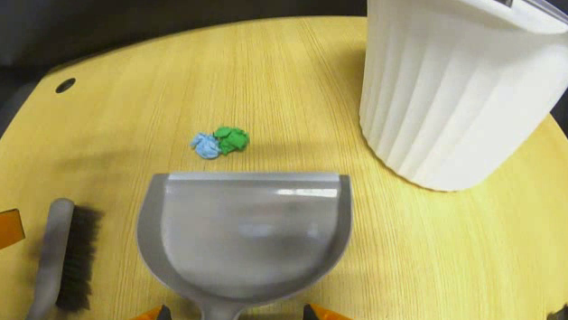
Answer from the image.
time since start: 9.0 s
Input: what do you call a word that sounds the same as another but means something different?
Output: it's called a homophone.
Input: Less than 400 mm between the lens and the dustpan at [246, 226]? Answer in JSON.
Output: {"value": true}
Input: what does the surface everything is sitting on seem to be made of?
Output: it looks like light wood or a wood-effect laminate.
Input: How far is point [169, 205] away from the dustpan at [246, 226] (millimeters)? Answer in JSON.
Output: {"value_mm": 63}
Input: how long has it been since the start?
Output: 9.0 seconds
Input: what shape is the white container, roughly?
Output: it's like a rounded bucket that narrows towards the bottom.
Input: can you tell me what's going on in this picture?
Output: a grey dustpan, a brush, a white ribbed bin and two crumpled bits of blue and green material are on a light wood-grain table.
